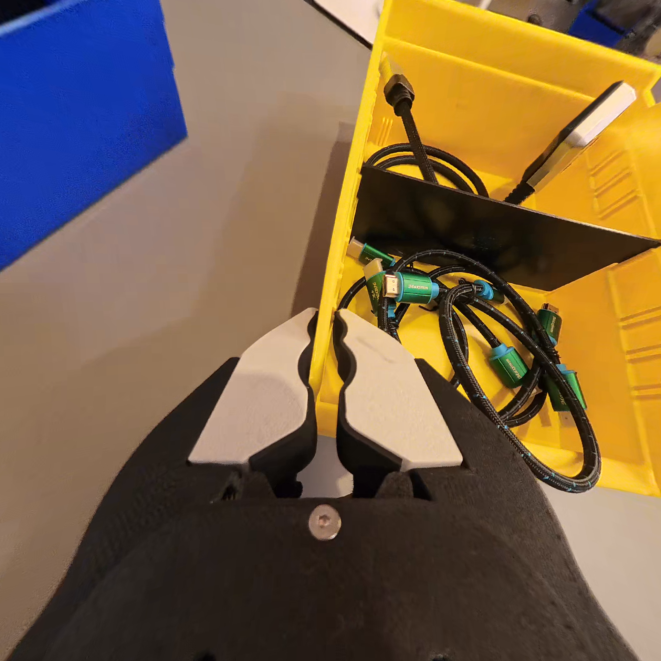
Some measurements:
(1) So how far away from us is the spot at [522, 377] in this picture, in cm?
Solution: 19.8 centimeters
(2) Are the camera and the spot at [453, 139] separated by more than 10 centimeters? Answer yes or no.
Solution: yes
(3) Let me know whether the spot at [408, 245] is farther from the camera than 10 centimeters. Answer yes or no.
Solution: yes
(4) Please tell me the depth of the spot at [213, 158] as seen from the camera. Use cm.
Solution: 25.1 centimeters
(5) Let me know the depth of the spot at [119, 443]. Use cm.
Solution: 17.0 centimeters
